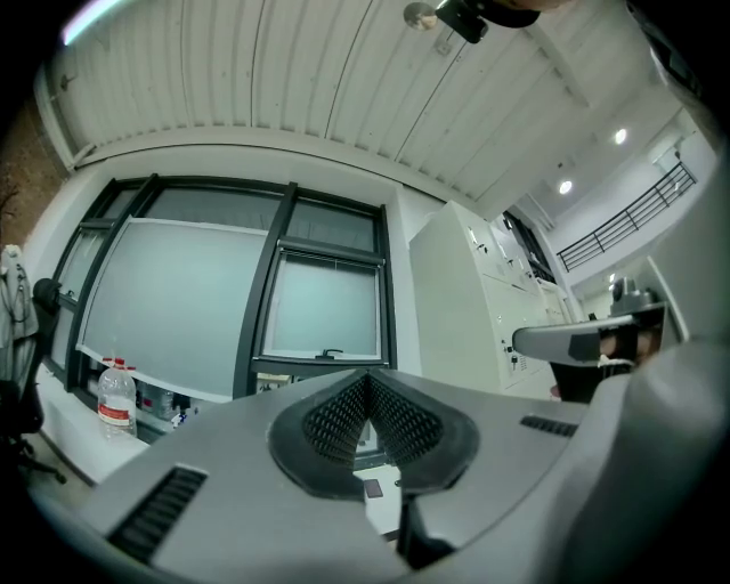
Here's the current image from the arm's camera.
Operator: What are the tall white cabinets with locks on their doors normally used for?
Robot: They are normally used for storing belongings or supplies securely.
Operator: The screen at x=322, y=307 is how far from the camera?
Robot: about 115.9 cm
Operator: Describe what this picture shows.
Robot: A fisheye view from a gripper shows a white indoor room with dark-framed windows, pale cabinets, a plastic bottle on a ledge and the gripper's textured black jaws in front.
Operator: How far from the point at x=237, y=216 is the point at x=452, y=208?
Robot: about 163.1 cm
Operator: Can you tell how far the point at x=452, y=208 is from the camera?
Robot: about 77.4 cm
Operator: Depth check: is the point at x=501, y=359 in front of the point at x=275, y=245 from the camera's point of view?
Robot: yes
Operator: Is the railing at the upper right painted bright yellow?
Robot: No, the railing at the upper right is black.
